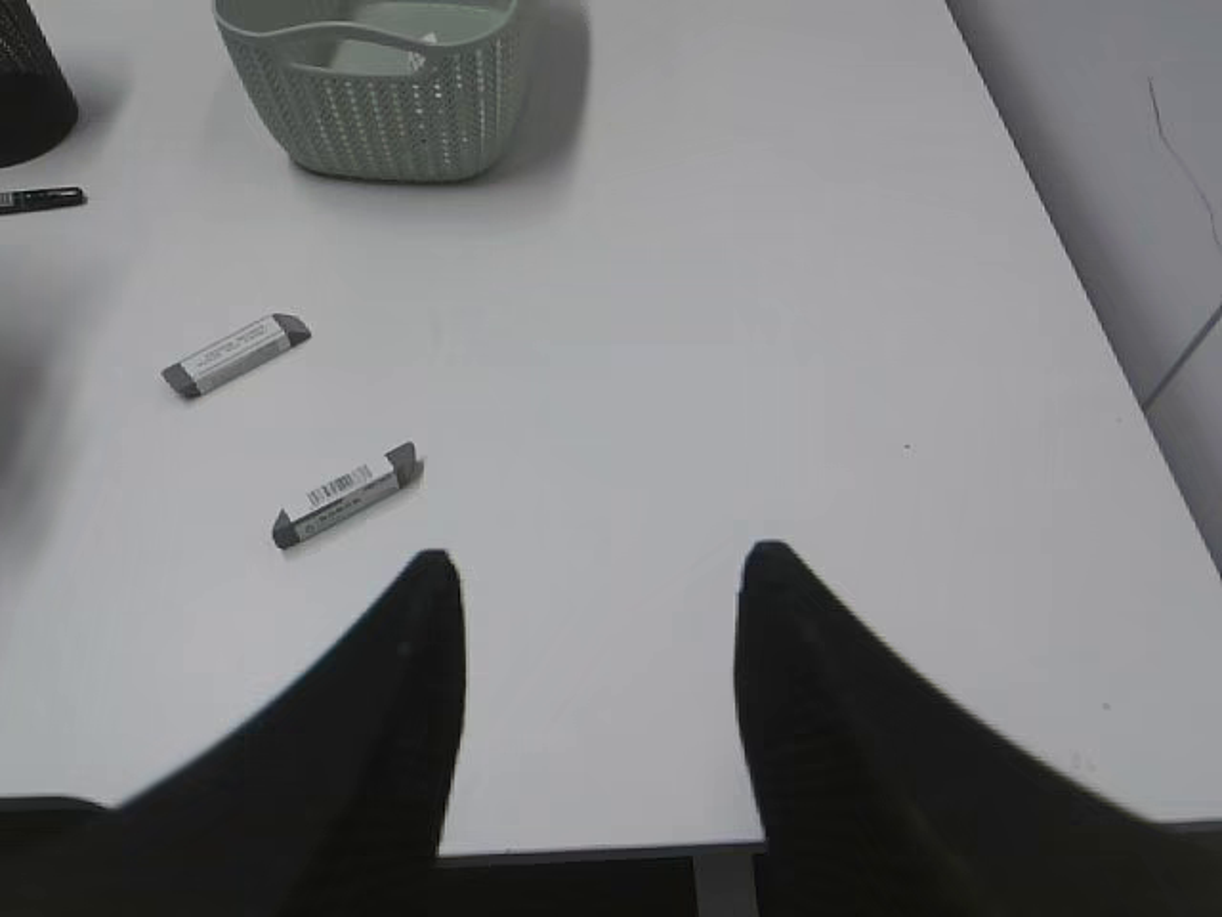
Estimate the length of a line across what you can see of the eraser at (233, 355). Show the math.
Physical size ≈ 6.3 cm
Edge pixels: (173, 387), (301, 320)
Size in pixels = √((301 - 173)² + (387 - 320)²) = 144 px
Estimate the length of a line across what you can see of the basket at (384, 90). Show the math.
Physical size ≈ 13.5 cm
Edge pixels: (247, 90), (524, 90)
Size in pixels = 524 - 247 = 277 px
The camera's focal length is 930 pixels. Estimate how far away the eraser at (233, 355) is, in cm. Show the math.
Depth = focal length × physical size / size in pixels = 930 × 6.3 / 144 = 40.7 cm
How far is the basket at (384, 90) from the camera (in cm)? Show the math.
Depth = focal length × physical size / size in pixels = 930 × 13.5 / 277 = 45.3 cm
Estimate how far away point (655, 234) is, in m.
0.49
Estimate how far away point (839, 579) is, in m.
0.37
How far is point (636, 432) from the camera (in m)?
0.41
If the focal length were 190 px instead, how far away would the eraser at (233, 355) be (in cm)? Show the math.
Depth = focal length × physical size / size in pixels = 190 × 6.3 / 144 = 8.3 cm
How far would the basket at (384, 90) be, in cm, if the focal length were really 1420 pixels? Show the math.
Depth = focal length × physical size / size in pixels = 1420 × 13.5 / 277 = 69.2 cm
